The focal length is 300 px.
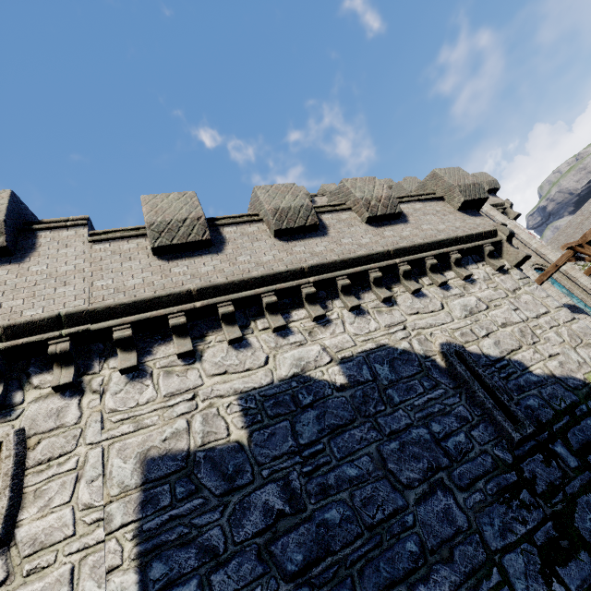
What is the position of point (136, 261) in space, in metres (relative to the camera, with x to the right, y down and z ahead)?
(-3.61, -0.76, 6.69)

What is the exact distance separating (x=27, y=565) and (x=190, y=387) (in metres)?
2.85

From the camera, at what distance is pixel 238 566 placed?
4.03m

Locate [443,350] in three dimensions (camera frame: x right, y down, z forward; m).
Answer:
(3.41, 1.27, 6.81)

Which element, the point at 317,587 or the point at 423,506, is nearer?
the point at 317,587

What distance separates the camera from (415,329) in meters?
7.25

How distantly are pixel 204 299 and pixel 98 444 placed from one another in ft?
10.1

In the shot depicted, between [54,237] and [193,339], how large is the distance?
13.4 ft

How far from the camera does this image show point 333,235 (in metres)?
8.43

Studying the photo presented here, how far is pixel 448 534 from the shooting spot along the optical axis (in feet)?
15.1

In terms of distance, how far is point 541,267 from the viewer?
55.6 ft

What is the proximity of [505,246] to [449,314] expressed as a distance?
4125mm

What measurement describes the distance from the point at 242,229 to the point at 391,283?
435 centimetres

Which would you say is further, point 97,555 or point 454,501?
point 454,501

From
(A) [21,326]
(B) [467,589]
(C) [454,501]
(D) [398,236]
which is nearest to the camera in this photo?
(B) [467,589]

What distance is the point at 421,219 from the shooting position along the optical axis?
31.9 ft

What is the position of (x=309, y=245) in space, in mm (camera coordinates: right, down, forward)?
(387, -1362, 7996)

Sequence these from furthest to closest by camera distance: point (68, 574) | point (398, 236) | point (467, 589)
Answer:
point (398, 236) > point (467, 589) > point (68, 574)

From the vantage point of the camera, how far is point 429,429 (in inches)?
223

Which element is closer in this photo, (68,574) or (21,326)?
(68,574)

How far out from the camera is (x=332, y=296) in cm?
756

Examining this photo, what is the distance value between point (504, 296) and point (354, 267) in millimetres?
4617

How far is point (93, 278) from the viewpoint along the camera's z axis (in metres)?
6.21
